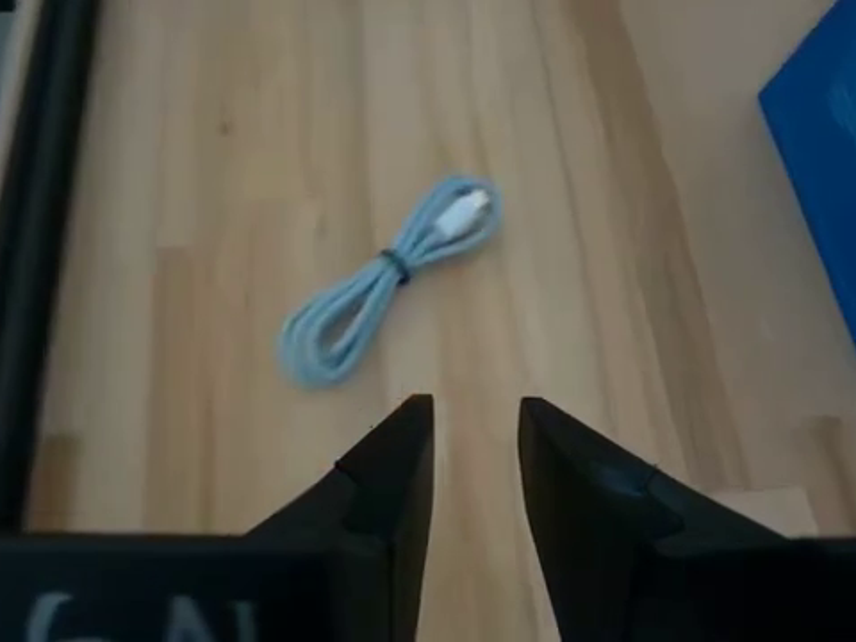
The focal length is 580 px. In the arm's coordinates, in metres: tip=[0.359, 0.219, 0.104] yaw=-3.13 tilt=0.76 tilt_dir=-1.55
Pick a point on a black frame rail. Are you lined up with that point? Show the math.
Black frame rail: at (11, 268)
Going straight down, the gripper lands at: (465, 501)
Error right in the image ≈ -0.180 m
Error up in the image ≈ 0.086 m
Image right, in the arm's axes = (cos(yaw), sin(yaw)) = (cos(-3.13), sin(-3.13)) = (-1.000, -0.012)
Image up, in the arm's axes = (-sin(yaw), cos(yaw)) = (0.012, -1.000)
Move = error right × image right + error up × image up = -0.180 × (-1.000, -0.012) + 0.086 × (0.012, -1.000) = (0.181, -0.084) m
Target = tip + move = (0.359, 0.219) + (0.181, -0.084) = (0.540, 0.135) m
Length of the move = √(0.181² + (-0.084)²) = 0.200 m
Lined up (within 0.02 m)? 0.200 ≥ 0.02, so no
